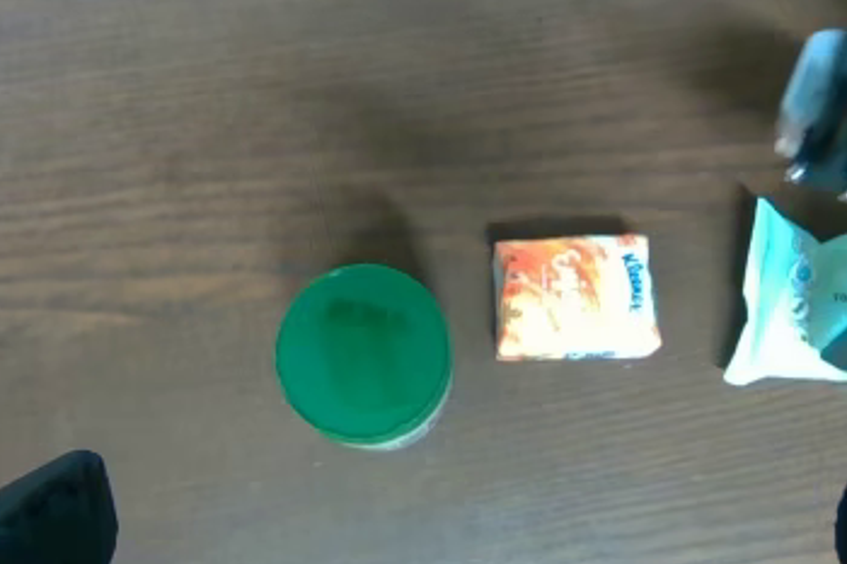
Q1. Is the mint packet on the gripper's right or left side?
A1. right

Q2. I need the approach-axis distance from the fingertips to the mint packet. (in cm) Number only.
A2. 25

